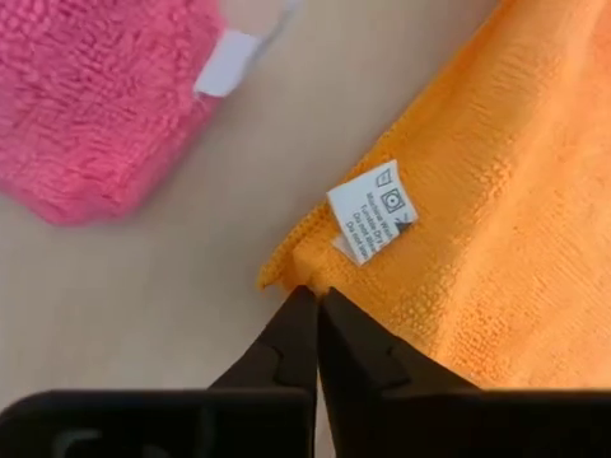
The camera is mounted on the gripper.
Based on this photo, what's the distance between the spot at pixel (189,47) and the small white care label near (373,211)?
approx. 6.1cm
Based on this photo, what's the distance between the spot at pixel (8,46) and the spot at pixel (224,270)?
approx. 6.9cm
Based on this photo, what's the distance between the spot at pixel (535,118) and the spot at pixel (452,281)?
approx. 5.2cm
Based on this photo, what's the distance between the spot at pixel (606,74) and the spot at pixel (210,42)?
approx. 12.6cm
